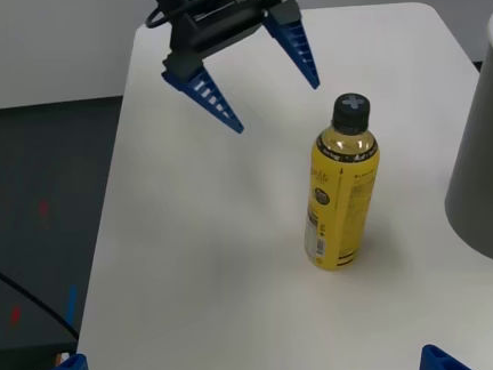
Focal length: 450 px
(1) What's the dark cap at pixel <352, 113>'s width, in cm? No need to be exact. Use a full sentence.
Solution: To fit around the dark cap at pixel <352, 113>, the fingers should spread 3 centimeters.
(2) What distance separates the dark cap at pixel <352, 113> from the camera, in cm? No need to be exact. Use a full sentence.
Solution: The z-distance from the camera to the dark cap at pixel <352, 113> is 35 centimeters.
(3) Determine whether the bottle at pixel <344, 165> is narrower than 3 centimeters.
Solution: No
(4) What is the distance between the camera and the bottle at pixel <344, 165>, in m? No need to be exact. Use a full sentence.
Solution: The camera is separated from the bottle at pixel <344, 165> by 0.37 meters.
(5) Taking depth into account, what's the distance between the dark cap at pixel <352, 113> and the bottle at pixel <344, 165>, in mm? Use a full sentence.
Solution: Measured point to point, the dark cap at pixel <352, 113> and the bottle at pixel <344, 165> are 43 millimeters apart.
